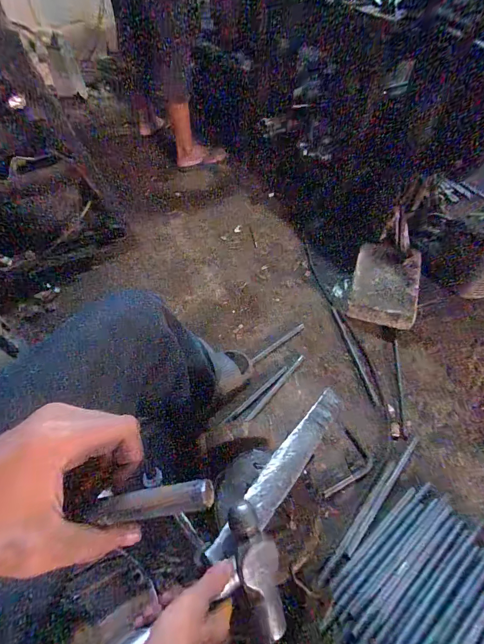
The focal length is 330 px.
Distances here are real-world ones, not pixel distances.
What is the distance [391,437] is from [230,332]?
1.788 ft

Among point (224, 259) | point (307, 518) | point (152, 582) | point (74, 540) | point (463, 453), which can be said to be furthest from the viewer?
point (224, 259)

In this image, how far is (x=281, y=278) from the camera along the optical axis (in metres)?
1.221

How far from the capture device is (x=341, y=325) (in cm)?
108.9

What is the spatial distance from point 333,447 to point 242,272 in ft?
2.195

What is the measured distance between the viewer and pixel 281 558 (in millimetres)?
570

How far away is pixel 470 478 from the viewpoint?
0.854 m

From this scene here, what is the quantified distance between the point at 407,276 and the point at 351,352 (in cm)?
30.1

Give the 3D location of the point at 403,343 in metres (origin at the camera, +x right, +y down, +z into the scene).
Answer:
(0.519, 0.069, 1.077)

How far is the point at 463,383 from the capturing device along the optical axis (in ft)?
3.350

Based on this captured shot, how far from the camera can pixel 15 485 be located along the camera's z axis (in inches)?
7.17

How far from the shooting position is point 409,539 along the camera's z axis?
726 millimetres

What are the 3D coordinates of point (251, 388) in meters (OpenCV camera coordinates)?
(0.025, 0.183, 0.912)

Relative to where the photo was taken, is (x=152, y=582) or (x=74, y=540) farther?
(x=152, y=582)

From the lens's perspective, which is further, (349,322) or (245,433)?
(349,322)

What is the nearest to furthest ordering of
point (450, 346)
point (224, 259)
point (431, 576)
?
1. point (431, 576)
2. point (450, 346)
3. point (224, 259)

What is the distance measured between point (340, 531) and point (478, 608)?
26.7 centimetres

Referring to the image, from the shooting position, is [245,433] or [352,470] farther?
[352,470]

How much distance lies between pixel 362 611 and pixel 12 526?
0.737 m

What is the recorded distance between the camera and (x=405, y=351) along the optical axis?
1.067 metres

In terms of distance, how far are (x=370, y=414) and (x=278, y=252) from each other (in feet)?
2.136

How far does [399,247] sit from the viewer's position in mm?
1128

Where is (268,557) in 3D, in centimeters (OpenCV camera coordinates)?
(3.0, 26.3, 37.4)
